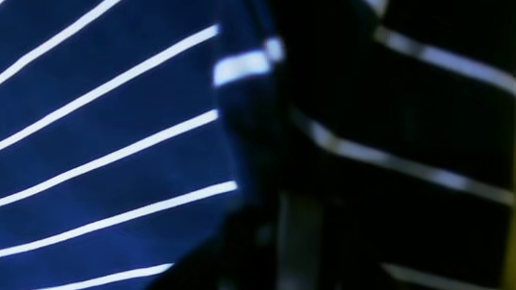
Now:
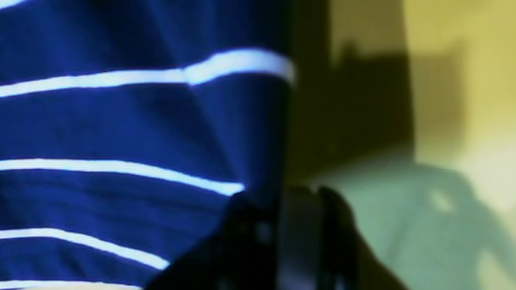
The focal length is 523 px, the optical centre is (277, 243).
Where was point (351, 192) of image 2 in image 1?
out of view
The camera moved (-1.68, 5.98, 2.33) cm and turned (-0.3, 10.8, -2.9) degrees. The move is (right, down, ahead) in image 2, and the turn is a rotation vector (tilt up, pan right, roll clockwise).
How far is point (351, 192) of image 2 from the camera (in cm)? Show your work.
Same point in image 1: out of view, so can't triangulate
Depth ≈ 17.3 cm
